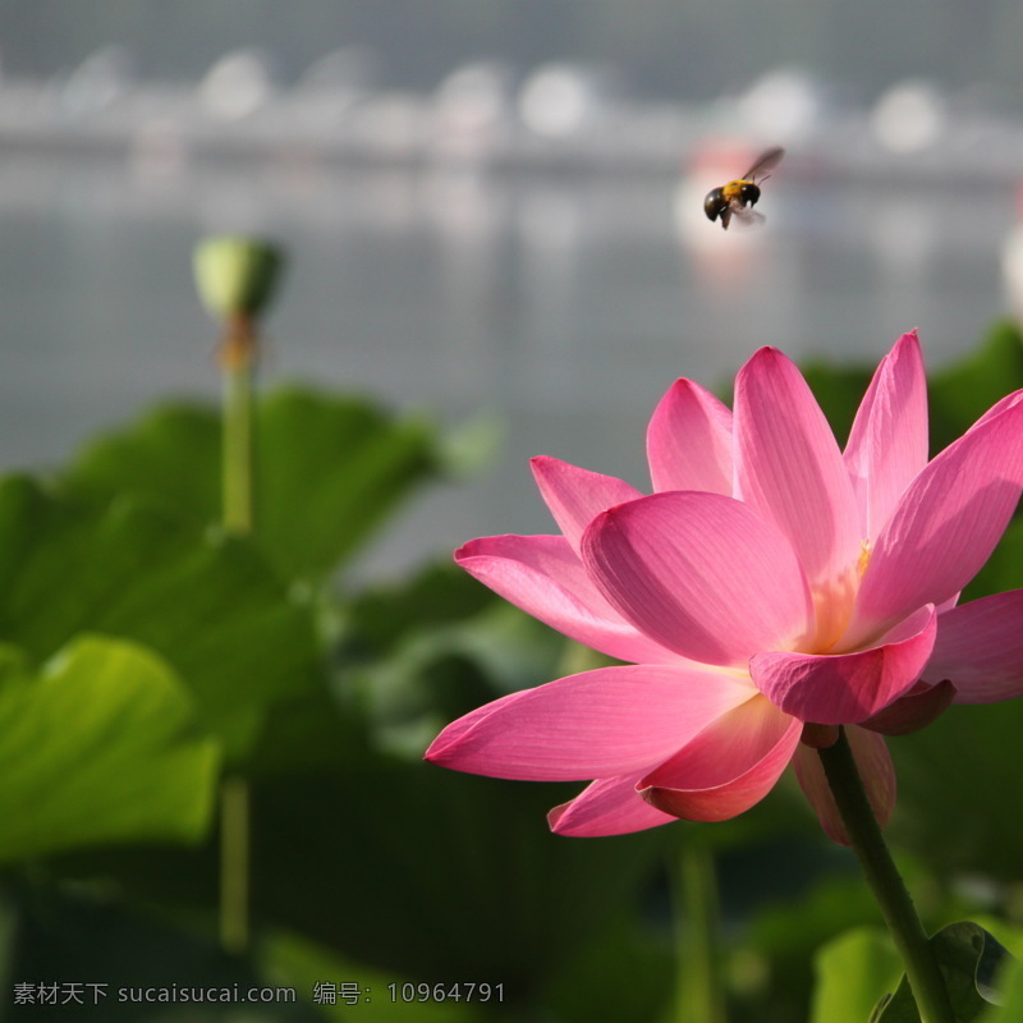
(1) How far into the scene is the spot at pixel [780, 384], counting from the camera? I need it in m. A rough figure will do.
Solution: Around 0.66 metres.
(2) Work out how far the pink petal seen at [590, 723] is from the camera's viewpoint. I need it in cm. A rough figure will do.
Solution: Around 64 centimetres.
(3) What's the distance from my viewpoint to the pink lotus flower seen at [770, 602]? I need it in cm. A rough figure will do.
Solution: Around 65 centimetres.
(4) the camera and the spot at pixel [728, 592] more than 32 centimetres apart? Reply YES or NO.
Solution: YES.
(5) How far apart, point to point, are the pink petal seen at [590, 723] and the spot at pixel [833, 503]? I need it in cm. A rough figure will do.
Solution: Around 10 centimetres.
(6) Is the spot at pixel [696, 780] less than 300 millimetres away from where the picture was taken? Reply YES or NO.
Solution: NO.
